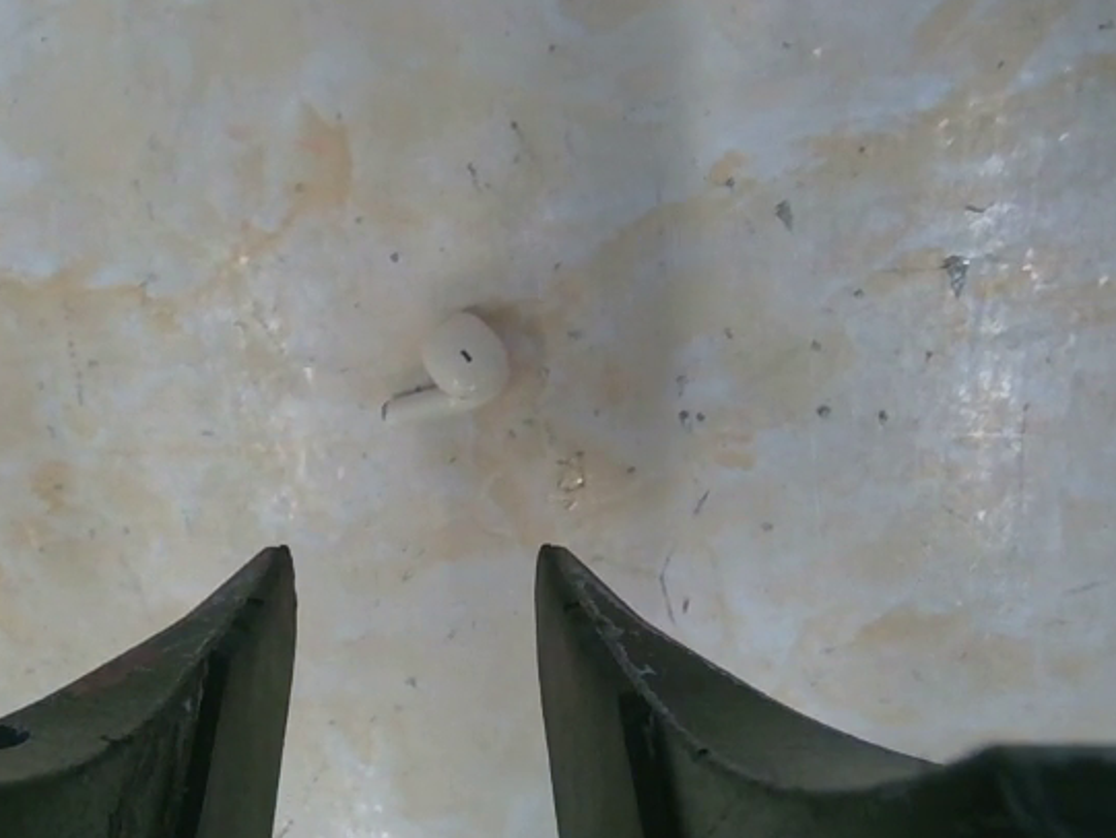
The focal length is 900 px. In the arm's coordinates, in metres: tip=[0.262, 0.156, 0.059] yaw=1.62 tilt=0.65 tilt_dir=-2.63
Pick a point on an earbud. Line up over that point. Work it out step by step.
Earbud: at (456, 362)
Going straight down, the gripper lands at: (489, 474)
Offset right in the picture ≈ -0.007 m
Offset up in the picture ≈ 0.024 m
Picture right, in the arm's axes = (cos(yaw), sin(yaw)) = (cos(1.62), sin(1.62)) = (-0.049, 0.999)
Picture up, in the arm's axes = (-sin(yaw), cos(yaw)) = (-0.999, -0.049)
Move = offset right × picture right + offset up × picture up = -0.007 × (-0.049, 0.999) + 0.024 × (-0.999, -0.049) = (-0.024, -0.008) m
Target = tip + move = (0.262, 0.156) + (-0.024, -0.008) = (0.238, 0.148) m
Length of the move = √((-0.024)² + (-0.008)²) = 0.025 m
Lined up already (within 0.02 m)? 0.025 ≥ 0.02, so no
